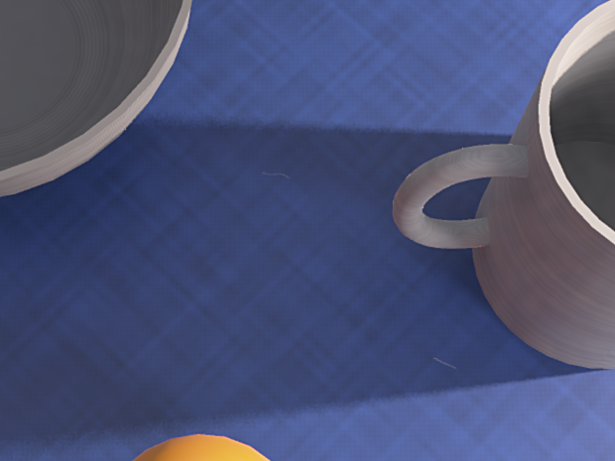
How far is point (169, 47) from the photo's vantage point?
1.310ft

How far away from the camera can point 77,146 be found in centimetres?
38.6

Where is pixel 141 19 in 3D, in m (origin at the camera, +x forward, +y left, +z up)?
(0.459, 0.063, 0.081)

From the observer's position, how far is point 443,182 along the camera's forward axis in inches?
14.50

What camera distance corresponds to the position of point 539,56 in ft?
1.592

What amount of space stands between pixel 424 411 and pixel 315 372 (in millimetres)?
41

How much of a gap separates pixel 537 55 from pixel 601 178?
0.192 feet

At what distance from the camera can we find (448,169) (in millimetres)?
365

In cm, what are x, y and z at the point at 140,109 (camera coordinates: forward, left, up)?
(40.7, 5.7, 4.1)

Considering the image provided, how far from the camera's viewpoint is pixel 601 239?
341mm

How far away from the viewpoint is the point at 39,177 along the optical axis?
0.395 metres

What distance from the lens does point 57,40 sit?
18.68 inches

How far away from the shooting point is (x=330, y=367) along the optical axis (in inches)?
17.29

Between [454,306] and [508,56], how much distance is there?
0.353 ft

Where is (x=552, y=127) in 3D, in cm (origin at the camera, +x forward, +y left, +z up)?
(44.6, -9.0, 3.8)
